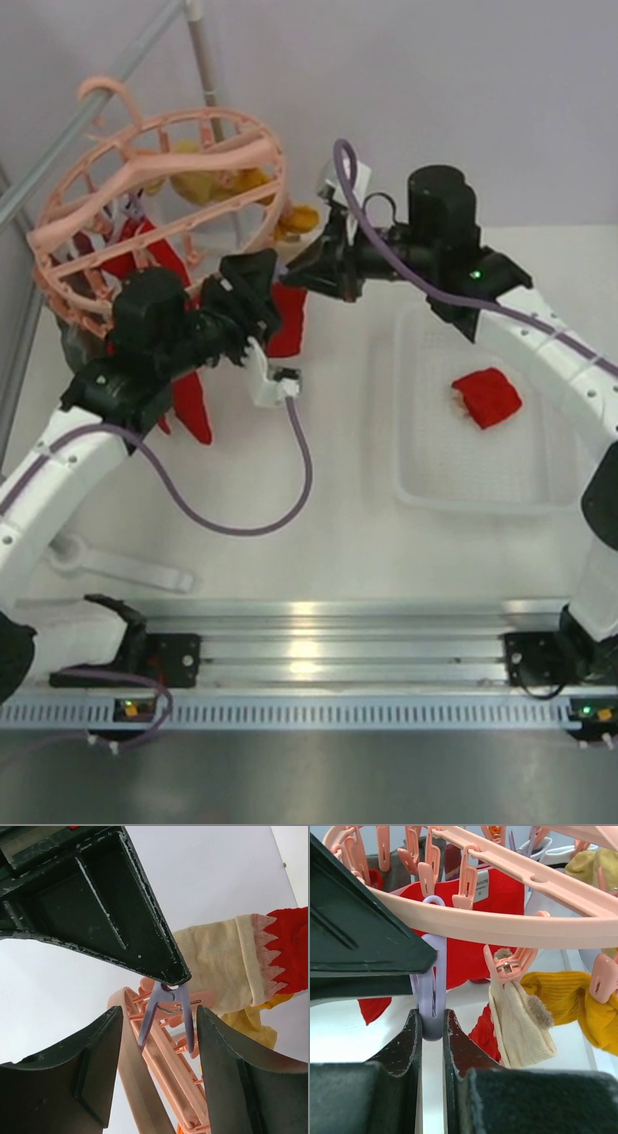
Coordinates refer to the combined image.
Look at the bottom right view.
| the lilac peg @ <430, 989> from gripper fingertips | 2 cm |
